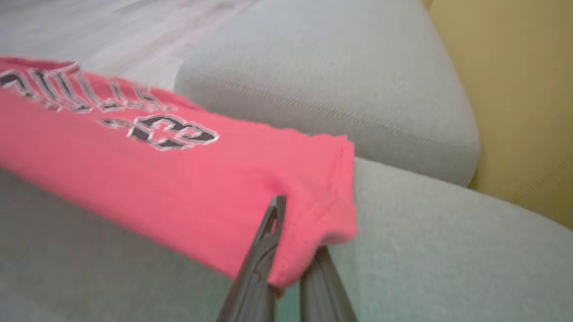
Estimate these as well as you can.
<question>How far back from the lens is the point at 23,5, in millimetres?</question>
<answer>1329 millimetres</answer>
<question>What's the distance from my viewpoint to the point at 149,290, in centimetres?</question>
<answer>13.4 centimetres</answer>
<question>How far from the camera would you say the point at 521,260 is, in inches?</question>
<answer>8.1 inches</answer>
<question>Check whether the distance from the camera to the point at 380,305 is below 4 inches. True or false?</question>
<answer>false</answer>
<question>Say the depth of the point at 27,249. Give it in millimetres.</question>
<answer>138 millimetres</answer>
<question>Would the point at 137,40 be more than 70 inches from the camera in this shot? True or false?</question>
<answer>false</answer>
